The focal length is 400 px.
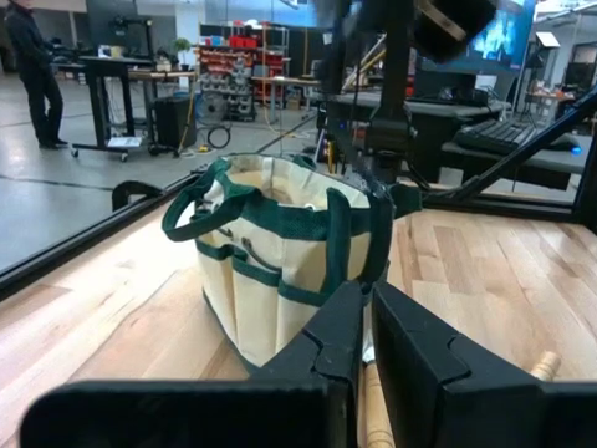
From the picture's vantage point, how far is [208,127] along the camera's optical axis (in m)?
4.277

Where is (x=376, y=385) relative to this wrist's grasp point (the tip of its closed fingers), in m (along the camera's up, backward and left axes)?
(-0.113, -0.218, -0.046)

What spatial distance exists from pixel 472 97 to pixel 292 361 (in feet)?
4.555

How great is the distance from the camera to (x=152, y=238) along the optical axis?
0.568 meters

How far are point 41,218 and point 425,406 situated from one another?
2924 mm

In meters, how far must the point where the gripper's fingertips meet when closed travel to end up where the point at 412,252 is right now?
0.481

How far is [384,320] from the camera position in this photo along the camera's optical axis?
8.7 cm

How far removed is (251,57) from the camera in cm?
402.3

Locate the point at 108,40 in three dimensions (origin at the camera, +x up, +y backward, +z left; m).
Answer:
(1.596, -3.631, 1.641)

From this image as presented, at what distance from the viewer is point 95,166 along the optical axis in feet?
11.730

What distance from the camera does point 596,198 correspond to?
2.263 feet

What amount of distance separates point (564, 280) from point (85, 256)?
24.14 inches

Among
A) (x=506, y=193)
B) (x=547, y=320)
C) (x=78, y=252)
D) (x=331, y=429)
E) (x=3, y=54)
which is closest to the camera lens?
(x=331, y=429)

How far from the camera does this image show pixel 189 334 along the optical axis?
0.383 meters

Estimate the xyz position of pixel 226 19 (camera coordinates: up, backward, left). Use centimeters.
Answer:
(196.1, -392.2, 67.8)

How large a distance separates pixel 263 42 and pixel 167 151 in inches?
54.54

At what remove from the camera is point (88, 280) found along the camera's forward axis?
463 mm

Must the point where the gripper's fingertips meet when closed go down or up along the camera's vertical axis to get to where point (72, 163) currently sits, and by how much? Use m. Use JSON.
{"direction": "up", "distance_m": 0.540}

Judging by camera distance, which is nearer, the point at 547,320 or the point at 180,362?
the point at 180,362

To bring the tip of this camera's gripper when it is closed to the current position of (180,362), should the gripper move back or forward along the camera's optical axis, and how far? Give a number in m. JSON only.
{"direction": "forward", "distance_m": 0.239}

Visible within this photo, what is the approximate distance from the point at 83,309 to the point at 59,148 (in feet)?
13.690

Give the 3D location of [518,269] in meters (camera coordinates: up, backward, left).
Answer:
(-0.062, -0.529, -0.302)

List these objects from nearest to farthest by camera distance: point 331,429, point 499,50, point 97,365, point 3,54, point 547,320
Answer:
1. point 331,429
2. point 97,365
3. point 547,320
4. point 499,50
5. point 3,54

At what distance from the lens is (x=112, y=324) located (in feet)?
1.292

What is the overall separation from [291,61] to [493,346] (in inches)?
154.61

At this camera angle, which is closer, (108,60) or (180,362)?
(180,362)

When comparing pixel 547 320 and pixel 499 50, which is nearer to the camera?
pixel 547 320
